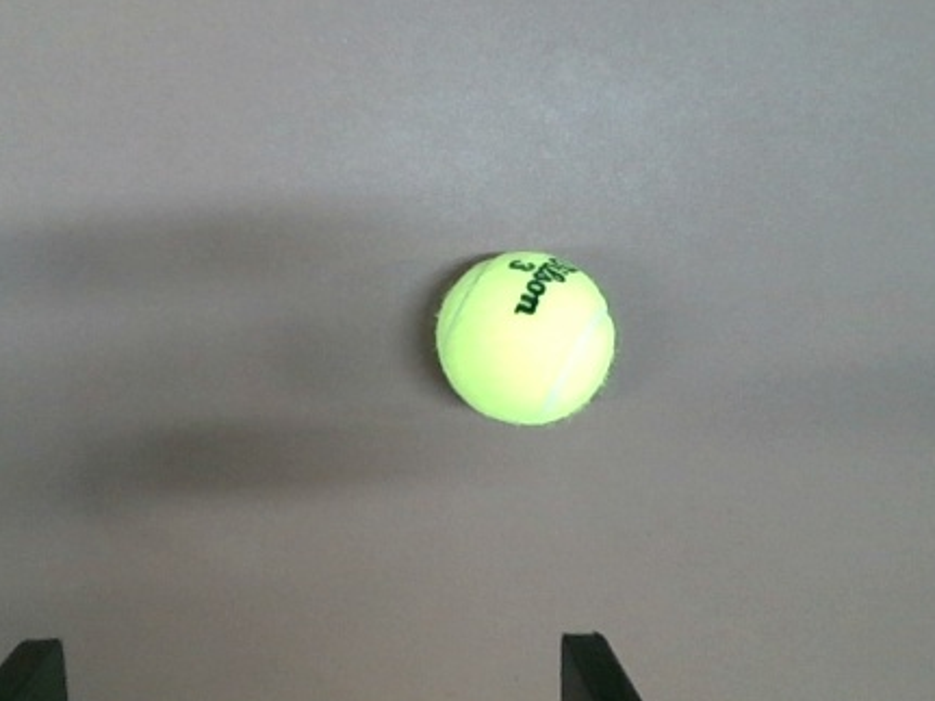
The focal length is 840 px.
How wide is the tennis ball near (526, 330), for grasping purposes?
around 6.7 centimetres
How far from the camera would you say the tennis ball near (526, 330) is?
around 30.9 centimetres
